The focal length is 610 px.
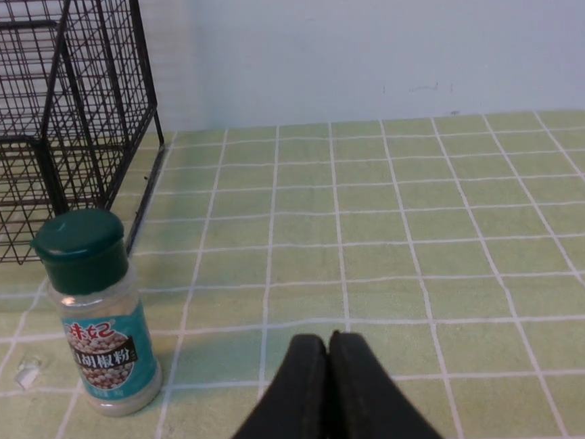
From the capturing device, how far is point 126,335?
0.933 ft

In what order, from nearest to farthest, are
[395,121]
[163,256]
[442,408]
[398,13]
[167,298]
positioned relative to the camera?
[442,408]
[167,298]
[163,256]
[398,13]
[395,121]

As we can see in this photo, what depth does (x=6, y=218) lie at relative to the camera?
46.4 cm

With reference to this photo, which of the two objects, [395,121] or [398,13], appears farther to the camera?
[395,121]

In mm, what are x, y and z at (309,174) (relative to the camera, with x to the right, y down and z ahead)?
(14, -36, 496)

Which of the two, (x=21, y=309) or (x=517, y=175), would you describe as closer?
(x=21, y=309)

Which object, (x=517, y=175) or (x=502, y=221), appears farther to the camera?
(x=517, y=175)

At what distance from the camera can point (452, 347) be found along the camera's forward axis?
1.078 ft

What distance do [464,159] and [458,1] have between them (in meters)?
0.13

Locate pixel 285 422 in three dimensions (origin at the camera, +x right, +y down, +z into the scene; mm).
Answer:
(-1, 27, 83)

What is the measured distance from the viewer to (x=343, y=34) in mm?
527

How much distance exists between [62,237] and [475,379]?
0.21 m

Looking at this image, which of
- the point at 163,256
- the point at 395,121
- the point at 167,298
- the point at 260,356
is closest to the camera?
the point at 260,356

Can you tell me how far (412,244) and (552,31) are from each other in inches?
10.04

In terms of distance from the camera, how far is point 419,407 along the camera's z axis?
0.30m

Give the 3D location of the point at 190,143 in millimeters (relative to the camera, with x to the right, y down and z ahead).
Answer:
(-92, -68, 554)

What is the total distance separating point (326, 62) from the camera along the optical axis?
1.777ft

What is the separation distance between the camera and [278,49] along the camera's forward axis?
1.755ft

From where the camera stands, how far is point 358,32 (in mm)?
526

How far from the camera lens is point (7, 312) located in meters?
0.38

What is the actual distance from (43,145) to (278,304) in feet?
0.51

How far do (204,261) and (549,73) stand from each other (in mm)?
355

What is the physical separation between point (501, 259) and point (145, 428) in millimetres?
236
